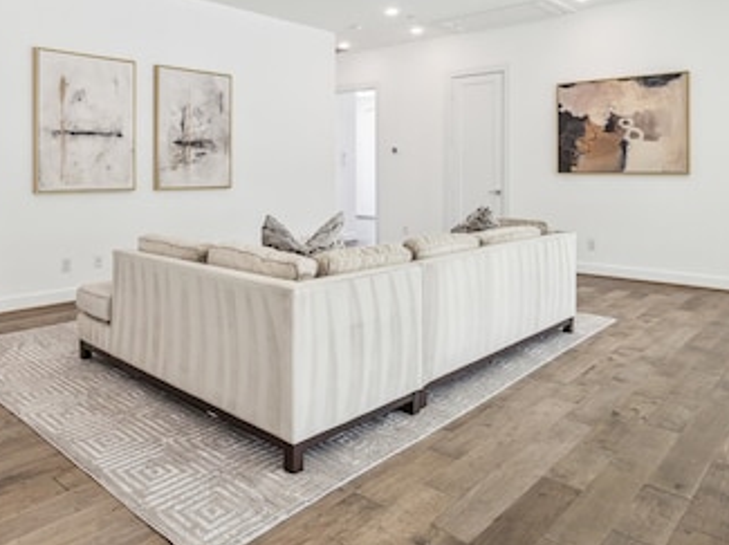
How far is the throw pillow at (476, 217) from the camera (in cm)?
383.6
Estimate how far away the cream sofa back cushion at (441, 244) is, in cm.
313.1
